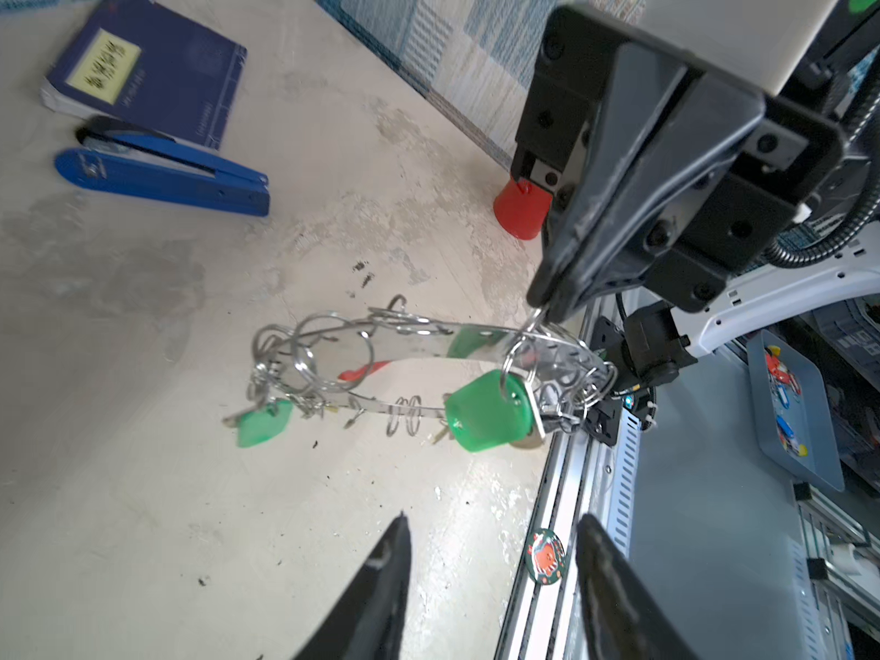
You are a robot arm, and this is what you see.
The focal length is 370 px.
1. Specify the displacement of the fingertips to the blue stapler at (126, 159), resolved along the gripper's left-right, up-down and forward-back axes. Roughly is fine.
Left by 322 mm, then up by 59 mm, then forward by 297 mm
